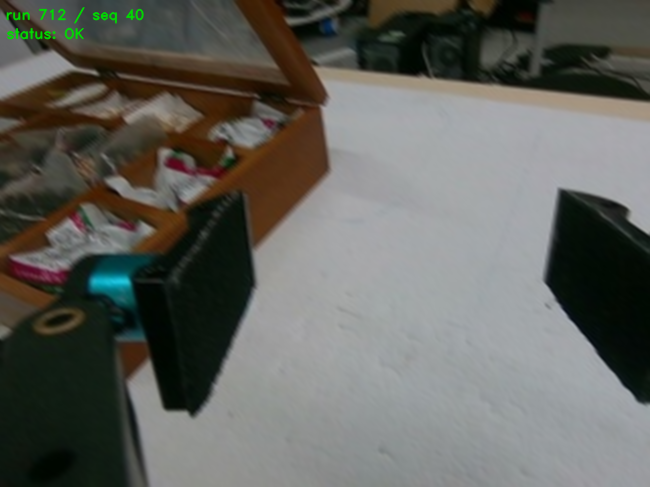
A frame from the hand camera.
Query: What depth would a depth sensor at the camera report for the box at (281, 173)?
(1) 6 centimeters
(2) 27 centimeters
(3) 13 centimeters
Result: 2
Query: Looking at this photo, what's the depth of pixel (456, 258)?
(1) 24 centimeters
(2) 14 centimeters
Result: 1
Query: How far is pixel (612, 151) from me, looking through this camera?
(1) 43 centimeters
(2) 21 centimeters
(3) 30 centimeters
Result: 3
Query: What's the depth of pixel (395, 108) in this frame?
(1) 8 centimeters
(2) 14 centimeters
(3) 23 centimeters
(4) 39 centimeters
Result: 4
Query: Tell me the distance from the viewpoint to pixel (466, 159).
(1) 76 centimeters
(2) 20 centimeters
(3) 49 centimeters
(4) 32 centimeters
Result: 4
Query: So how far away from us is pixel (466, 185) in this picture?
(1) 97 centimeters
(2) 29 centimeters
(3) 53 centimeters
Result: 2
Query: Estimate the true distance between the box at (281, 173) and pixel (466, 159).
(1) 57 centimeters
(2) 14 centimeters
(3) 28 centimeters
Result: 2
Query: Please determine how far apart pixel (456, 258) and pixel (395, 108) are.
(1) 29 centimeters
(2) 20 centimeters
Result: 2
